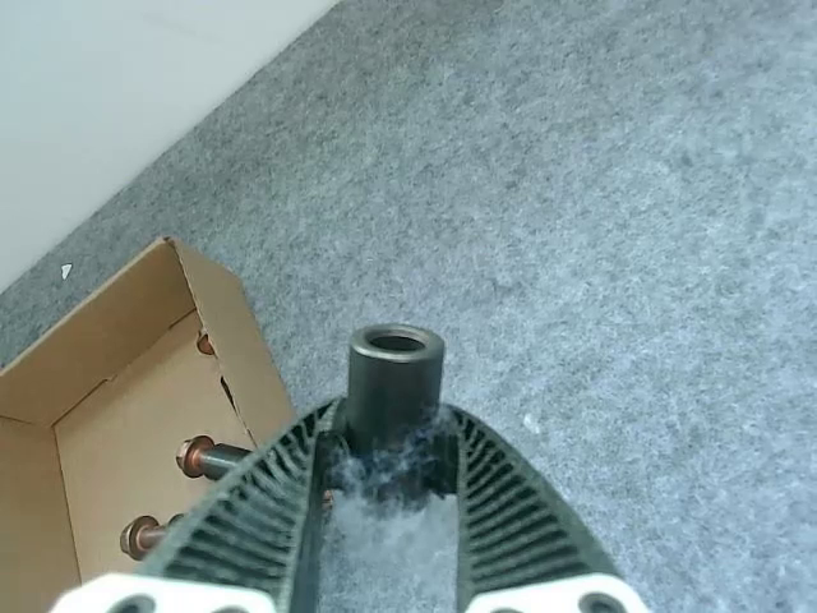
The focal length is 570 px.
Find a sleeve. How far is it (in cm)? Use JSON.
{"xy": [397, 370], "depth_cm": 10.7}
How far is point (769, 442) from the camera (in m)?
0.199
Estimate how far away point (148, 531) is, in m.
0.279
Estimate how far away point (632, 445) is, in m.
0.217
